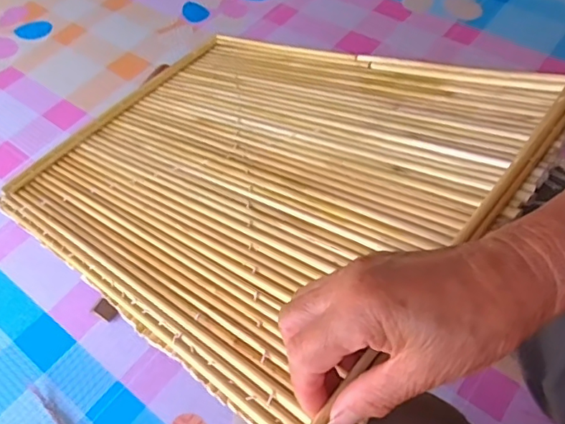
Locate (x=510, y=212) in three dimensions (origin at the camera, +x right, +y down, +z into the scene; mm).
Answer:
(142, 0, 340)

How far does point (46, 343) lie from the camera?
72.6 centimetres

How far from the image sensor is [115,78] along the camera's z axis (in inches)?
41.89

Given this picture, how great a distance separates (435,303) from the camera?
0.748 ft

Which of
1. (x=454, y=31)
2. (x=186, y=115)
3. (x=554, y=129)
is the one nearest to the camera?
(x=554, y=129)

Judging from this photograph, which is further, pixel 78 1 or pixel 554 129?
pixel 78 1

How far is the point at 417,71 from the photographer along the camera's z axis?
485mm

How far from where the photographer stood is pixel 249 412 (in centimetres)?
28.7

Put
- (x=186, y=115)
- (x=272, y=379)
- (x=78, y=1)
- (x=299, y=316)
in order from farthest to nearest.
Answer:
(x=78, y=1)
(x=186, y=115)
(x=272, y=379)
(x=299, y=316)

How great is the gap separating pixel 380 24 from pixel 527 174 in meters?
0.823

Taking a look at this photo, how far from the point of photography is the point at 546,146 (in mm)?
363

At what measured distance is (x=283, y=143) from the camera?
1.567 ft

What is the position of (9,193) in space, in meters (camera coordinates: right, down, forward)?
(-0.289, -0.020, 0.541)

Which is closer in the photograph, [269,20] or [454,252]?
[454,252]

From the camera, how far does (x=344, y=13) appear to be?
3.650ft

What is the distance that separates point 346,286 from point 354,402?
0.056 m

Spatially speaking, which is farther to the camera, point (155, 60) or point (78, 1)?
point (78, 1)

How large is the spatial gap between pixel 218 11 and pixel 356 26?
307 mm

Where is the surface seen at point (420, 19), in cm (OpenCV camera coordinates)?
(27.7, -38.9, 109.7)

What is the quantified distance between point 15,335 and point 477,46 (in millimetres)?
946

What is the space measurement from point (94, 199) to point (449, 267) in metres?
0.366

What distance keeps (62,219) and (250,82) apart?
250 millimetres

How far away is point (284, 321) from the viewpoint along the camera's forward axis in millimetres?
270
